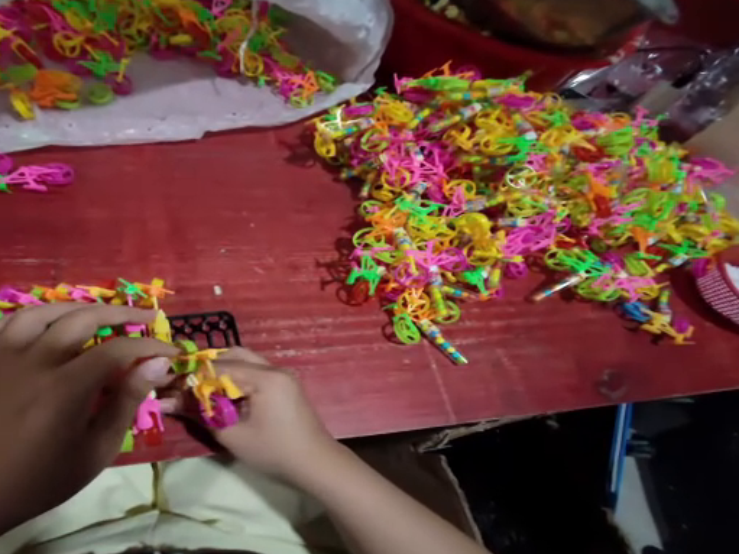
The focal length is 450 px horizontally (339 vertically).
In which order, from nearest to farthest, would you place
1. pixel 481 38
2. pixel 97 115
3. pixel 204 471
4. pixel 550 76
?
pixel 204 471, pixel 97 115, pixel 481 38, pixel 550 76

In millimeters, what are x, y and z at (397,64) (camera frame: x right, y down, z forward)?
(30, -376, 662)

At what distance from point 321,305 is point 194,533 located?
0.282m

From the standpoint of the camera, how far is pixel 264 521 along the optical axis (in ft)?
1.182

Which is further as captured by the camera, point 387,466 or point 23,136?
point 387,466

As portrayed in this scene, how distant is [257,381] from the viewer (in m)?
0.283

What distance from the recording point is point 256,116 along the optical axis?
0.522m

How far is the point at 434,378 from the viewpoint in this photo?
422mm

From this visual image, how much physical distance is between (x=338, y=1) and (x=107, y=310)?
47.2 cm

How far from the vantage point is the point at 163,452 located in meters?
0.295

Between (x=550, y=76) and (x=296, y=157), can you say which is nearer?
(x=296, y=157)

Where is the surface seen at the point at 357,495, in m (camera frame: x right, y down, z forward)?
(-0.008, 0.187, 0.287)

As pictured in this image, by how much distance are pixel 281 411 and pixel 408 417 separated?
0.468ft

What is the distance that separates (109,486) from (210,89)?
57.7 cm

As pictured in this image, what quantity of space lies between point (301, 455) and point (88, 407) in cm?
15.0

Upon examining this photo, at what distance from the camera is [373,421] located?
36.7 cm

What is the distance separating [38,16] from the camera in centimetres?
46.1

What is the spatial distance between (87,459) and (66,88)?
1.627ft

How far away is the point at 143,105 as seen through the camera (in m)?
0.481

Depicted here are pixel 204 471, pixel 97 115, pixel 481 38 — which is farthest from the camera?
pixel 481 38

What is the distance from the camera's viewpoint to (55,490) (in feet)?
0.556

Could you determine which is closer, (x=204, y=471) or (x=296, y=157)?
(x=204, y=471)

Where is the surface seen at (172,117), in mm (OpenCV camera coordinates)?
(-218, -232, 480)
